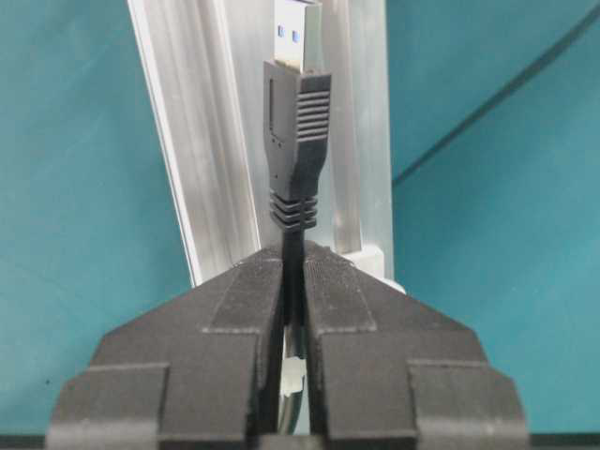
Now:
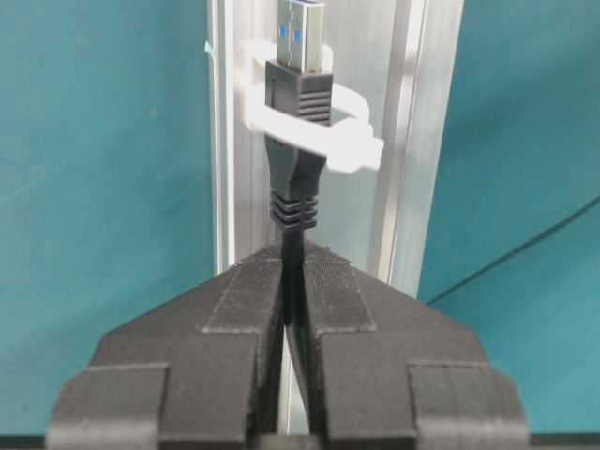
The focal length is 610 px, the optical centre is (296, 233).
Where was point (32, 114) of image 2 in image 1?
out of view
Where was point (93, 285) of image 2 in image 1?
[25, 171]
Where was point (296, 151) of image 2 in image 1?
moved
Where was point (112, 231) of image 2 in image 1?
[32, 101]
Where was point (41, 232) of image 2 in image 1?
out of view
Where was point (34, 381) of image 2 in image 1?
out of view
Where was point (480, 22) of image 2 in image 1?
out of view
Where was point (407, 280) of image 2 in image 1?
[375, 112]
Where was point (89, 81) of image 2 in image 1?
out of view
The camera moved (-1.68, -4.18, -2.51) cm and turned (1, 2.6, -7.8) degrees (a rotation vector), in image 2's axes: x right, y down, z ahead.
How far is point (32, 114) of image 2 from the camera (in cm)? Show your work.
Match in image 1: out of view, so can't triangulate
Depth by eye ≈ 16.3 cm
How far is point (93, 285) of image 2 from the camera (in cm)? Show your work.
Match in image 1: (25, 171)
Lens distortion: small
Without the rotation = (25, 171) rotated by (-1, -2.6, 7.8) degrees = (2, 142)
Parallax in y = 142 - 285 = -143 px
Pixels from centre = 142 - 233 = -91 px
Depth = (focal length × move down - pixels from centre × move ahead) / parallax = (610 × (-4.18) - (-91) × (-2.51)) / (-143) = (-2549.8 - 228.41) / (-143) = -2778.21 / (-143) = 19.4 cm
